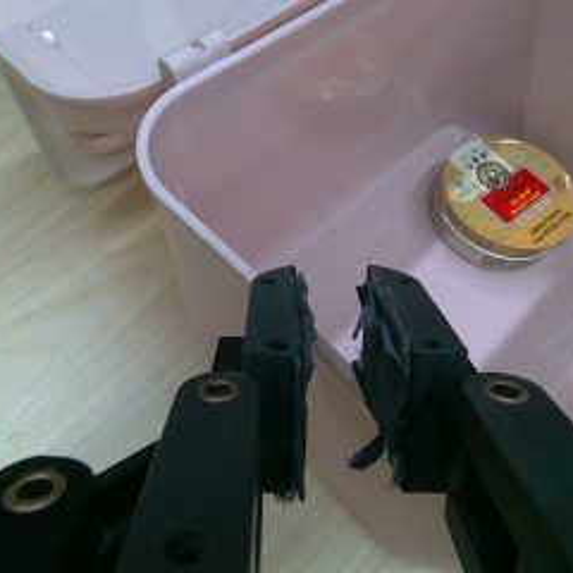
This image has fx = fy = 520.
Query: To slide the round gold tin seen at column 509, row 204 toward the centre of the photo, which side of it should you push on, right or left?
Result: right
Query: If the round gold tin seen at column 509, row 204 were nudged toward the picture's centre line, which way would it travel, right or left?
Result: left
